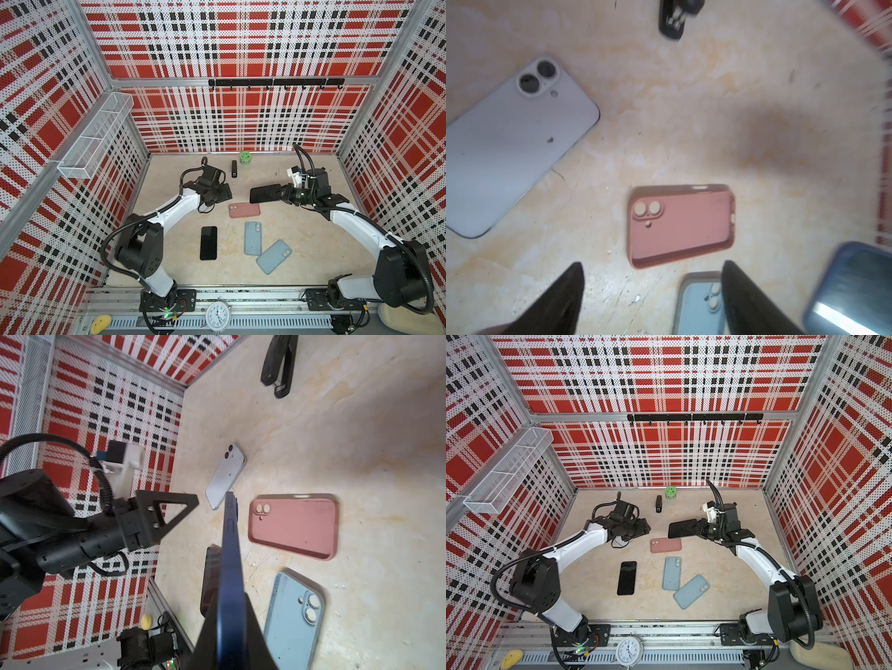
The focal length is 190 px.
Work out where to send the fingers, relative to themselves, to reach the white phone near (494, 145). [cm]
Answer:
The white phone near (494, 145) is 12.6 cm left, 3.3 cm up and 8.3 cm forward.
